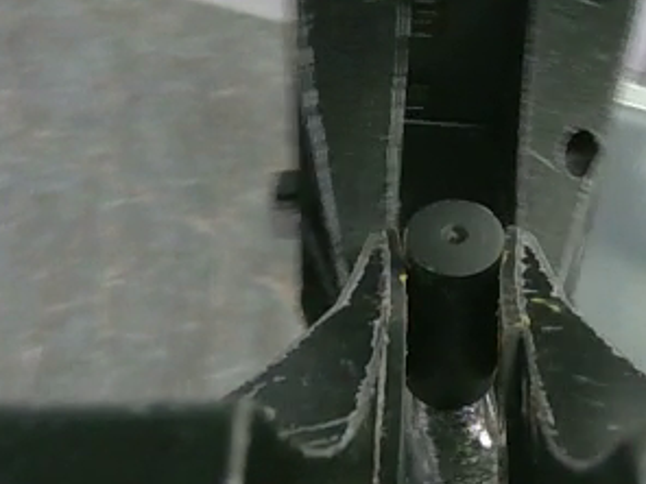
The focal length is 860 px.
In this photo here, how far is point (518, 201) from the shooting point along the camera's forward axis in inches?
6.19

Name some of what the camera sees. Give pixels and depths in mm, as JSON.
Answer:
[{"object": "black cap", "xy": [455, 295], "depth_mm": 122}]

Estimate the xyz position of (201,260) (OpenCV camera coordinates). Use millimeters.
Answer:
(-81, 11, 616)

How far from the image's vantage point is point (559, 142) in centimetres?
15.5

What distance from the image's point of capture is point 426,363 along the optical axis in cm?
13.2

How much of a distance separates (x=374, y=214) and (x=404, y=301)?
4.2 cm

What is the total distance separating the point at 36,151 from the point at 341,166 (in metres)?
0.53

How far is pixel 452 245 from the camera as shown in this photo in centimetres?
12.4

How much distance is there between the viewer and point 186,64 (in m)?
0.73

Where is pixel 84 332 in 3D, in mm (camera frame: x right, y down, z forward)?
(-145, 54, 569)

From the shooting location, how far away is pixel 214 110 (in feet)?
2.31

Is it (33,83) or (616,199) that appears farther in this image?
(616,199)

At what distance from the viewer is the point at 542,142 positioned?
0.15m

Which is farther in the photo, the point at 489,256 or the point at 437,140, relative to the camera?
the point at 437,140

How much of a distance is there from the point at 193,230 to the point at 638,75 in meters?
0.49

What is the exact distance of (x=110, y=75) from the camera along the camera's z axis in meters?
0.70

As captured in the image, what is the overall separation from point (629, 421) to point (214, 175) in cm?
60.3

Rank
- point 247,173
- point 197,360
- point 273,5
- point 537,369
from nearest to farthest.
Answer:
point 537,369, point 197,360, point 247,173, point 273,5
